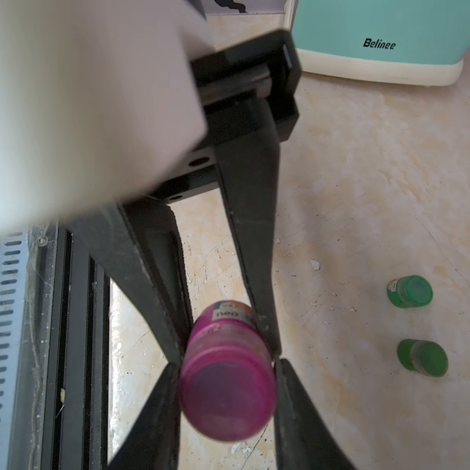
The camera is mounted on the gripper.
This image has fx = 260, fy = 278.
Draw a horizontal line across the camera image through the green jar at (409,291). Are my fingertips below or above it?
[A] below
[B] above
[A]
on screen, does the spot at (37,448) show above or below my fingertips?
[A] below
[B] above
[A]
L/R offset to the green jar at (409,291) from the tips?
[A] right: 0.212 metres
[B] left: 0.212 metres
[A]
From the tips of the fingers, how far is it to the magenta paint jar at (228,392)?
0.010 metres.
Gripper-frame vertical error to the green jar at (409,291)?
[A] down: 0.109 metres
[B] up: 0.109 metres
[A]
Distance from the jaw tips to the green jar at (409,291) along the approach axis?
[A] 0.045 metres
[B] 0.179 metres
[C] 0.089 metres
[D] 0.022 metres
[B]
